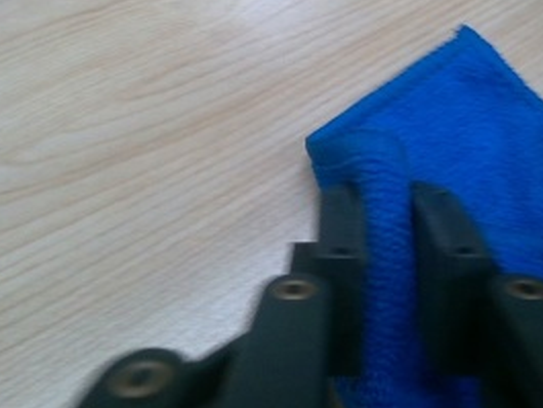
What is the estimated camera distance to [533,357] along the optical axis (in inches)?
2.03

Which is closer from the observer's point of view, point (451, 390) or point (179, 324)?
point (451, 390)

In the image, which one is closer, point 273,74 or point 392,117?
point 392,117

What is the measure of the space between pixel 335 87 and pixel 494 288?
0.282 ft

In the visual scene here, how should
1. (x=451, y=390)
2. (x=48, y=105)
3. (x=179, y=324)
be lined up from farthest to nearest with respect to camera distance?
1. (x=48, y=105)
2. (x=179, y=324)
3. (x=451, y=390)

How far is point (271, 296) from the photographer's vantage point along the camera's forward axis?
2.75 inches

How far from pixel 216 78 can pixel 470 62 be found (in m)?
0.076

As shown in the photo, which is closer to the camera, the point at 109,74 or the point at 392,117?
the point at 392,117

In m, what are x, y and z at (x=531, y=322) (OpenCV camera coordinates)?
(0.036, 0.017, 0.057)

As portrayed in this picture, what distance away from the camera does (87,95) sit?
5.44 inches

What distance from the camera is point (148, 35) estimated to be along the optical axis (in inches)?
5.79

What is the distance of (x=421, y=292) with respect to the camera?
0.082 meters

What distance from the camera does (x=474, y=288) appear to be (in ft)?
0.230

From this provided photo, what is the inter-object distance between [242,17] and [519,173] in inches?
3.95

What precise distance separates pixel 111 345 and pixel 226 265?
0.101ft

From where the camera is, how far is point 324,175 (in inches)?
4.33

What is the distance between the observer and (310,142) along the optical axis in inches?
4.92

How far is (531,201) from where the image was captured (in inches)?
3.90

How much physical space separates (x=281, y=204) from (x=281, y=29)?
0.063m

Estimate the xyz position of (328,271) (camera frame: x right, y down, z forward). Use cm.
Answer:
(1.0, 1.1, 7.5)

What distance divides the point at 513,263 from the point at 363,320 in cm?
3.9

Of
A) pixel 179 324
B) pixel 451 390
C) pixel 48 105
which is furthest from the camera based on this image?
pixel 48 105

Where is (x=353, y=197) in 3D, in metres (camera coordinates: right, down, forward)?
(0.018, -0.001, 0.093)
